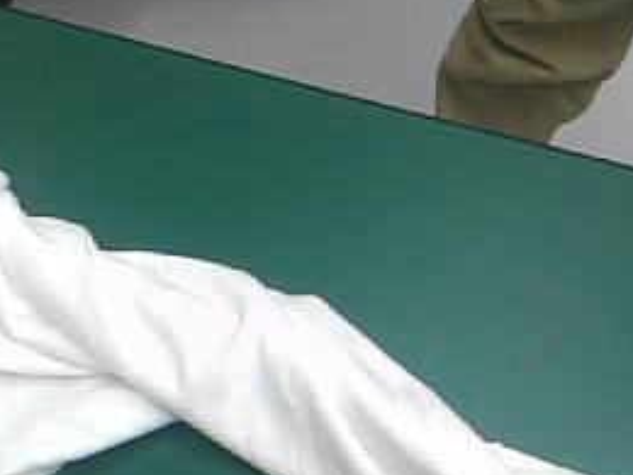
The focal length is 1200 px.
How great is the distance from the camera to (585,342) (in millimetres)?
569

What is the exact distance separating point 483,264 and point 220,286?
131 mm

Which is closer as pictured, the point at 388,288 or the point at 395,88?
the point at 388,288

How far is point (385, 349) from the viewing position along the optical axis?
570 mm

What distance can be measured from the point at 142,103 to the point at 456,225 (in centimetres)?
19.2

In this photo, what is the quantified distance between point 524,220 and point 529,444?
125mm

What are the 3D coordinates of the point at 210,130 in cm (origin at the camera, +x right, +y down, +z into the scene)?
(-5.8, -5.9, 66.1)

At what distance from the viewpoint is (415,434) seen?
505mm

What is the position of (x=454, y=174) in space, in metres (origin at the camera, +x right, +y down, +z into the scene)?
(0.071, -0.033, 0.634)

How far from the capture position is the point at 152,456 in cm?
53.9

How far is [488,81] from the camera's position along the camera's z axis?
51.28 inches

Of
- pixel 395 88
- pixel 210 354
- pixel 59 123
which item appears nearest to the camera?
pixel 210 354

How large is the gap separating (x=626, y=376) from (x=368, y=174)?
0.17 metres

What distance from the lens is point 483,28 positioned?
1.27 metres

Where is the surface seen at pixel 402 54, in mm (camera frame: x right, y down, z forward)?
(127, -271, 1814)

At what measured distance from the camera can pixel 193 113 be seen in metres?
0.67

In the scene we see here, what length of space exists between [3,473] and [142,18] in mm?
1454

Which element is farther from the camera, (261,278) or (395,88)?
(395,88)

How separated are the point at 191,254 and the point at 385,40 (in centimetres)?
127.4

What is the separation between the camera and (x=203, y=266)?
57.6cm

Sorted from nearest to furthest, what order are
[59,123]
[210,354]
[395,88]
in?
[210,354] < [59,123] < [395,88]

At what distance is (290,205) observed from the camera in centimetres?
62.5
